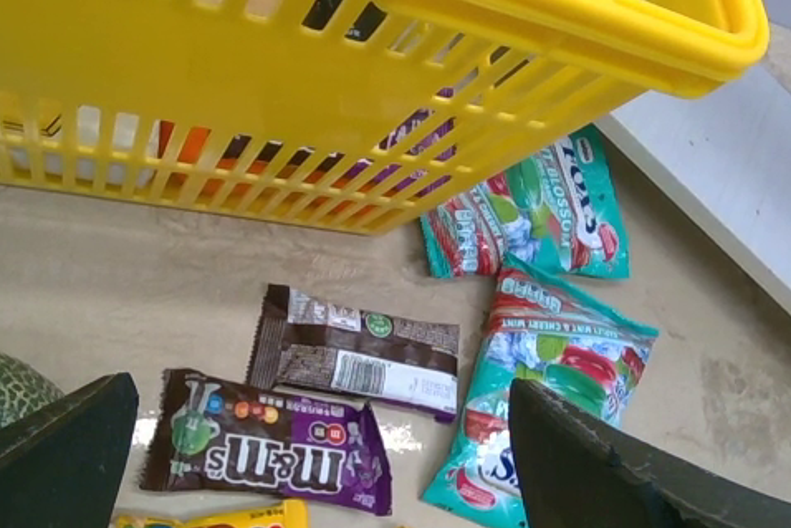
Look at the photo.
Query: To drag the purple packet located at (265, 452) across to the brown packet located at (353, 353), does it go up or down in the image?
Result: up
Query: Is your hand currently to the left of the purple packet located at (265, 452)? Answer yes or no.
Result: no
